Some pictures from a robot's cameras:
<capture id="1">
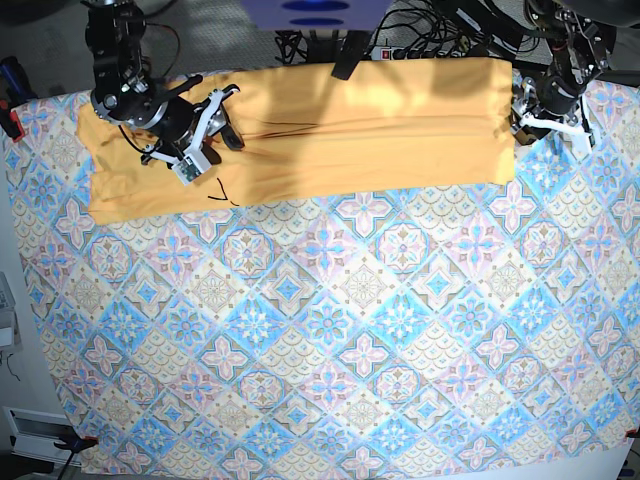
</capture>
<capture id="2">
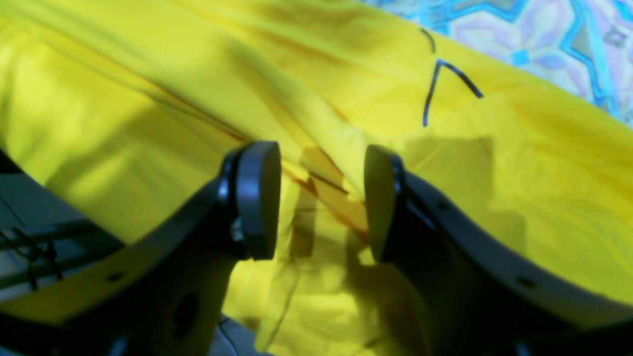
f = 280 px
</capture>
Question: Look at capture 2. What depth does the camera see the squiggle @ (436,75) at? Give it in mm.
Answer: 158

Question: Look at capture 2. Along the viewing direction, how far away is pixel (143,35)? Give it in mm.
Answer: 180

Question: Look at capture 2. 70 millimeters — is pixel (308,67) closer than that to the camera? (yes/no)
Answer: no

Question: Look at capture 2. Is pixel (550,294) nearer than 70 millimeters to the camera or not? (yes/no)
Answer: yes

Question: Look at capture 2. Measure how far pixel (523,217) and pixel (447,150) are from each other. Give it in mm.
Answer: 50

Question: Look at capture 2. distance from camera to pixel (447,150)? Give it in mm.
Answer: 152

